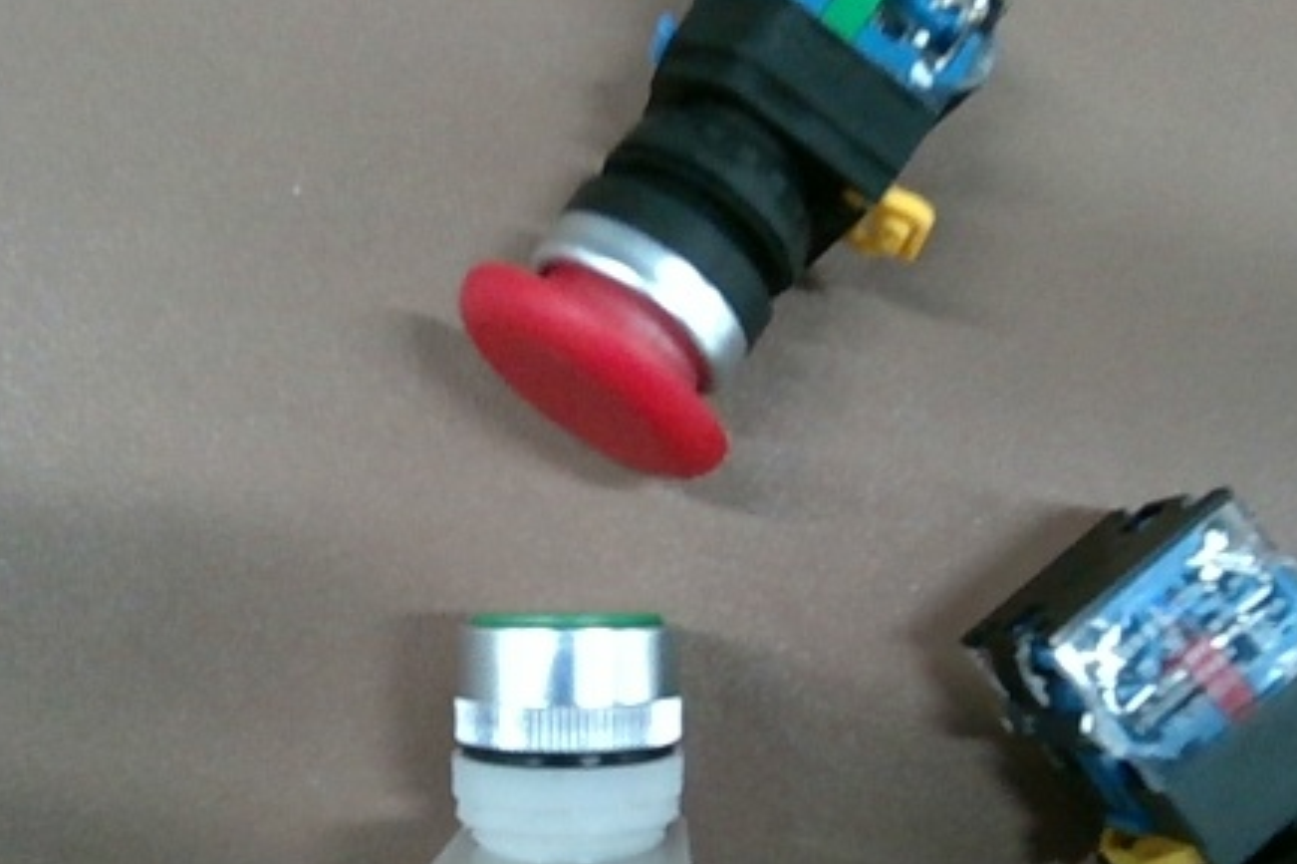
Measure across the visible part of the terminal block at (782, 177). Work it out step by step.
Physical size ≈ 3.7 cm
Endpoints: (652, 83), (887, 253)
Size in pixels = √((887 − 652)² + (253 − 83)²) = 290 px
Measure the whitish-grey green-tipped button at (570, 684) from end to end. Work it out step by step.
Physical size ≈ 2.5 cm
Endpoints: (461, 684), (676, 684)
Size in pixels = 676 − 461 = 215 px
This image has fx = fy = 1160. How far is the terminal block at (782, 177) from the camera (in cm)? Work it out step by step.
Distance from the camera = focal length × physical size ÷ size in pixels = 1160 × 3.7 ÷ 290 = 14.8 cm
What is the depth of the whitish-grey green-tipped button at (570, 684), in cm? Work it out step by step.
Distance from the camera = focal length × physical size ÷ size in pixels = 1160 × 2.5 ÷ 215 = 13.5 cm
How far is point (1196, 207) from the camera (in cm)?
17.7
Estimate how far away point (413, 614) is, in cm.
15.9
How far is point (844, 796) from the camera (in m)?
0.168
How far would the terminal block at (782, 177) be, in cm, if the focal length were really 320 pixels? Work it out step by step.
Distance from the camera = focal length × physical size ÷ size in pixels = 320 × 3.7 ÷ 290 = 4.1 cm
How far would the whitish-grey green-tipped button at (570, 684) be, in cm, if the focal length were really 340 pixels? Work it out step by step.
Distance from the camera = focal length × physical size ÷ size in pixels = 340 × 2.5 ÷ 215 = 4.0 cm
